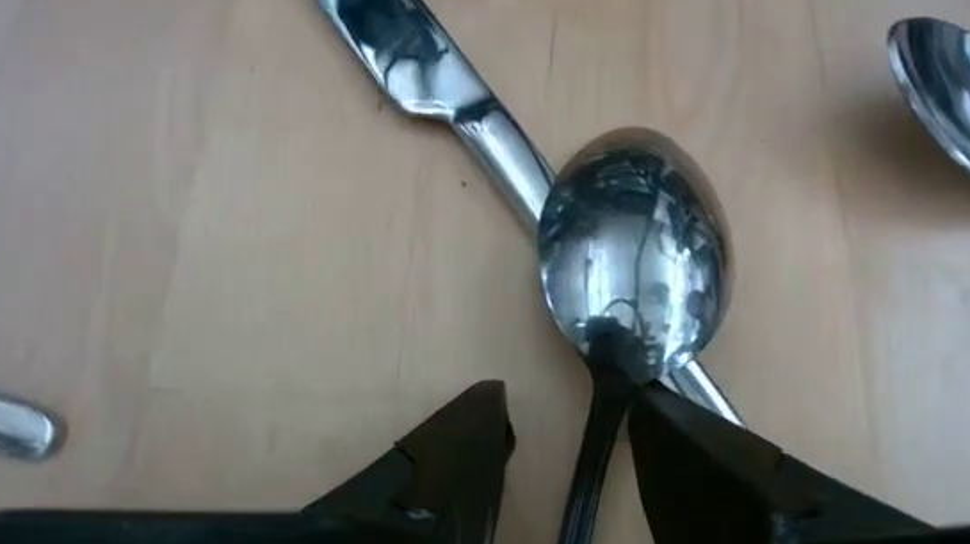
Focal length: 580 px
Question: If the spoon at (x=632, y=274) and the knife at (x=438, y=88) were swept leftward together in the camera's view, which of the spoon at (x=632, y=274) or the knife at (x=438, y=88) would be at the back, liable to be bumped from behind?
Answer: the spoon

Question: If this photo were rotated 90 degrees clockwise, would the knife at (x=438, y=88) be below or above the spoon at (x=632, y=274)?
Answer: above

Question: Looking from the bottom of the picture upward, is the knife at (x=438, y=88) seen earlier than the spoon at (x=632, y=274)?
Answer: no

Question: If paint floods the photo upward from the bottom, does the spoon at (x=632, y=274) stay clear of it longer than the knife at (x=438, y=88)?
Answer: no

